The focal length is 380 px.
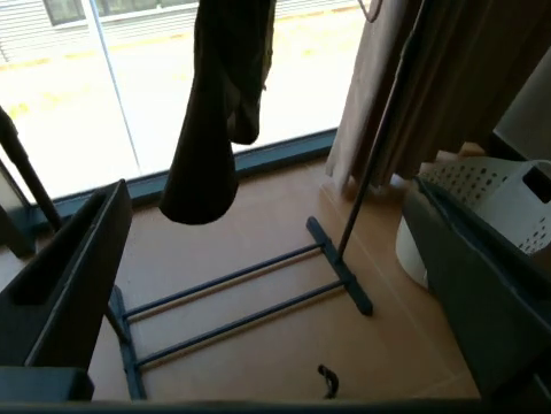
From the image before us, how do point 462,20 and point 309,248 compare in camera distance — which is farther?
point 309,248

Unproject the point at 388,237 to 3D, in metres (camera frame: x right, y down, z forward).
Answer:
(0.416, 0.112, 1.440)

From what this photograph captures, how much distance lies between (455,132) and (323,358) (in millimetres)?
1077

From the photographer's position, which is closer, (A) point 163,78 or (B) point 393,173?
(A) point 163,78

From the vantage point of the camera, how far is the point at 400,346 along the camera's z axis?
1180 millimetres

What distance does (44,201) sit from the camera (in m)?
0.60

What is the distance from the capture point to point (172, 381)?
1045 millimetres

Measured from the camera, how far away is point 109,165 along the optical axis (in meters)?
1.38

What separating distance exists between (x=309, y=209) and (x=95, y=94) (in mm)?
860

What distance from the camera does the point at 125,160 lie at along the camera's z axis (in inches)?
55.16

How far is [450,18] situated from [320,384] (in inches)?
42.73

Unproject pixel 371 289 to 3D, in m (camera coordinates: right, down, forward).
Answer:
(0.318, 0.275, 1.295)

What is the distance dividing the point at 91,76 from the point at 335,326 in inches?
42.61

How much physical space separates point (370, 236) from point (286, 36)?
76.7cm

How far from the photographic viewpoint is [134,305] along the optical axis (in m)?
1.17

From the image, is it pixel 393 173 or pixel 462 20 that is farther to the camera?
pixel 393 173

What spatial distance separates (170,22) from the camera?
1.10m

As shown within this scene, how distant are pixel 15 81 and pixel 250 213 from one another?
2.854 feet

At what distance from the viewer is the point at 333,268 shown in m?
1.33

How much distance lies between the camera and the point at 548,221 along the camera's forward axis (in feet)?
3.80

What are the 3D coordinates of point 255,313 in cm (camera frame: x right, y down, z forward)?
(-6.6, 33.6, 119.6)
